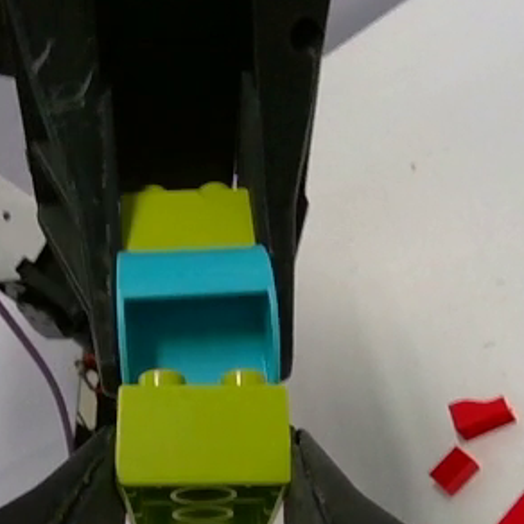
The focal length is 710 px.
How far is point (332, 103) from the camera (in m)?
0.697
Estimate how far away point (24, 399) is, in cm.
74.4
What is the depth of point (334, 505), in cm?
10.0
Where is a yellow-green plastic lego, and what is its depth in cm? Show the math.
Pixel: (209, 218)
Edges: (122, 220), (251, 214)
Apparent span = sqrt((251 - 122)^2 + (220 - 214)^2) = 129 px
Physical span: about 3.1 cm
Depth = focal length * physical span / apparent span = 710 * 3.1 / 129 = 17.1 cm
